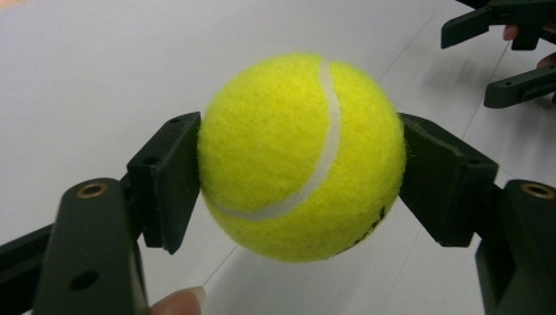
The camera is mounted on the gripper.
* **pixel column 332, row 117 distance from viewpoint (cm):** 7.9
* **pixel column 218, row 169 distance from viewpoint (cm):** 8.8
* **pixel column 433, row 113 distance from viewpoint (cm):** 27.1
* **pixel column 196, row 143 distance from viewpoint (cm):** 9.7
